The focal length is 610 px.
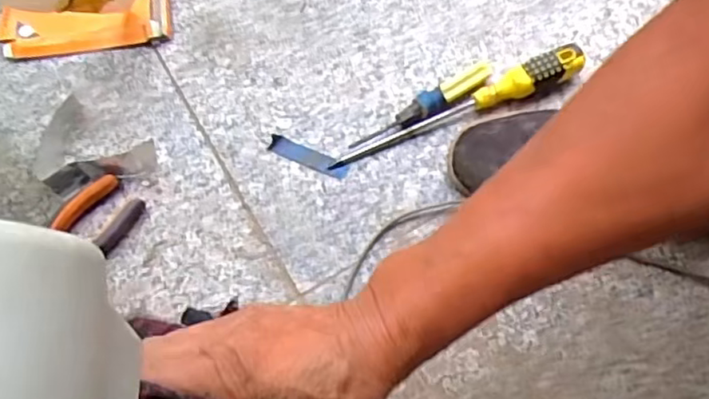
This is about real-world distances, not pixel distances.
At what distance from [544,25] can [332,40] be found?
206 mm

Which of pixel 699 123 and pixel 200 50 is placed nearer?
pixel 699 123

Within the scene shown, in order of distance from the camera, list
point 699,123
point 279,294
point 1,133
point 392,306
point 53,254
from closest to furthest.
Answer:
point 53,254, point 699,123, point 392,306, point 279,294, point 1,133

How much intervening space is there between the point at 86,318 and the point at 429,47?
47.4cm

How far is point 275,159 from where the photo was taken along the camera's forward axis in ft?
1.763

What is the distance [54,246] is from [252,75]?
428mm

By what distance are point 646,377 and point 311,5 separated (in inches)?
17.40

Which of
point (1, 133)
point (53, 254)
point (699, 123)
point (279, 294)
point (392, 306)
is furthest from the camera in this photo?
point (1, 133)

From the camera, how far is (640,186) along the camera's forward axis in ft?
0.865

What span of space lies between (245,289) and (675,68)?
0.352 metres

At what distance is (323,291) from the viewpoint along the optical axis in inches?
19.46

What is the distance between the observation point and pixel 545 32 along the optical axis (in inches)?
23.34

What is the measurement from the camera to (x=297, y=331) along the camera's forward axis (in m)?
0.298

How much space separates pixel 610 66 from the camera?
0.895 feet

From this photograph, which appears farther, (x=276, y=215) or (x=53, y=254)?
(x=276, y=215)

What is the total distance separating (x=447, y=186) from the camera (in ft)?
1.739

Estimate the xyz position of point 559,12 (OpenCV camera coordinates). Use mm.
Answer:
(201, -184, 601)

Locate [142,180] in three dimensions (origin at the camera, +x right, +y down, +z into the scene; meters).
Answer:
(-0.182, -0.016, 0.527)

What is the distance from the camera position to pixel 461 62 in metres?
0.579

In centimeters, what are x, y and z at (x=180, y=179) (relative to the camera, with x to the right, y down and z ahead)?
(-15.2, -1.7, 53.2)

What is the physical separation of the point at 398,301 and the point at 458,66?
1.117 feet

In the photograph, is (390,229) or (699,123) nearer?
(699,123)

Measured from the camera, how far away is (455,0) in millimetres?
608
